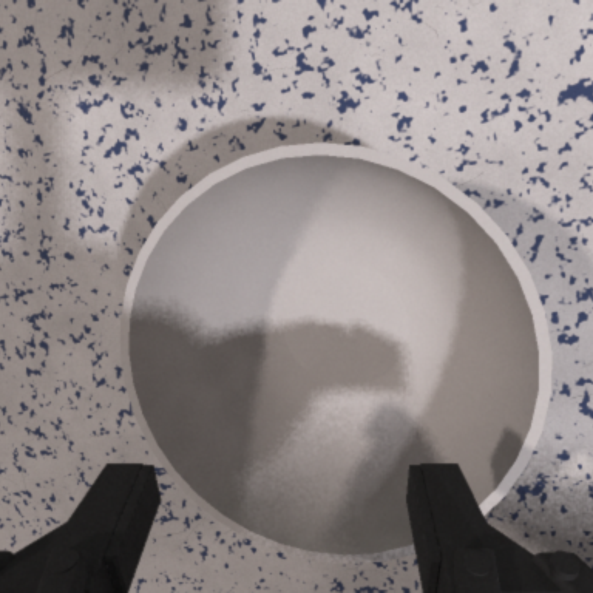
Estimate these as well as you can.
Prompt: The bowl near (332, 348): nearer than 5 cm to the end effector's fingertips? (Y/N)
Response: N

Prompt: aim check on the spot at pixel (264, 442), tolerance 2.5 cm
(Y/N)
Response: N

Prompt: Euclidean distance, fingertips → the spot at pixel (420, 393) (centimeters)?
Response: around 8.1 cm

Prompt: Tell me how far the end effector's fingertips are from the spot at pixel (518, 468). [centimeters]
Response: around 6.5 cm

